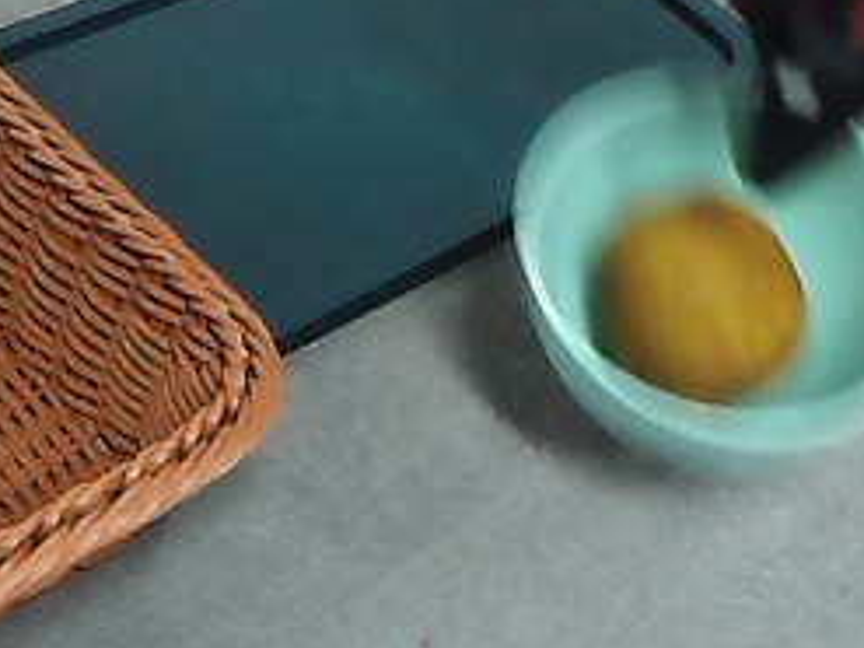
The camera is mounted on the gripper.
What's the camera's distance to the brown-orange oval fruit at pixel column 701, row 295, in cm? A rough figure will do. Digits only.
46
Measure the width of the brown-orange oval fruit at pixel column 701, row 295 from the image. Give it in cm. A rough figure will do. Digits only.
6
